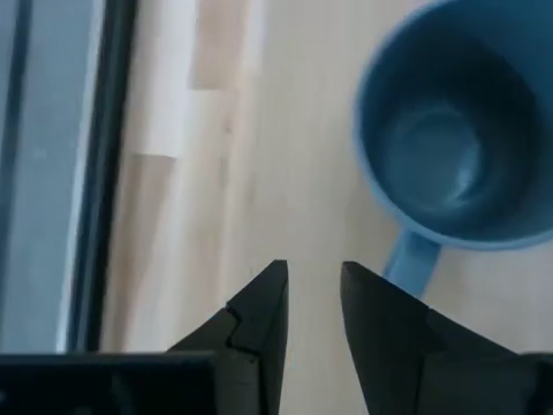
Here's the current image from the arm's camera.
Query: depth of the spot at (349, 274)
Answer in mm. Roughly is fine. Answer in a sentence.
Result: The camera is 95 millimetres from the spot at (349, 274).
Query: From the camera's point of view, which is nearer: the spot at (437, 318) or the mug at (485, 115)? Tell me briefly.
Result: The spot at (437, 318), by the look of it.
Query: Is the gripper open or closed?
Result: Open, with a gap between the fingers
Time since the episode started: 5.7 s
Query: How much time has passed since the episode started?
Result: 5.7 seconds have passed since the episode started.
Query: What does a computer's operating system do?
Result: It manages the computer's hardware and lets other programs run on it.
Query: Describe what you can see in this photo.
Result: A blue mug sits on a light wooden surface at the upper right, with its handle pointing towards the gripper. Two dark gripper fingers reach in from the bottom edge. Along the left side is a grey surface with a black border.
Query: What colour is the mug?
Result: The mug is a muted blue.
